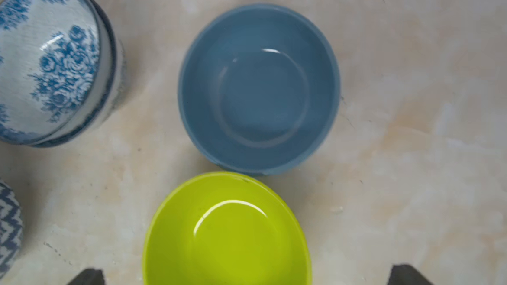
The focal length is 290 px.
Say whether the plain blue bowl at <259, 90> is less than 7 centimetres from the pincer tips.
nope
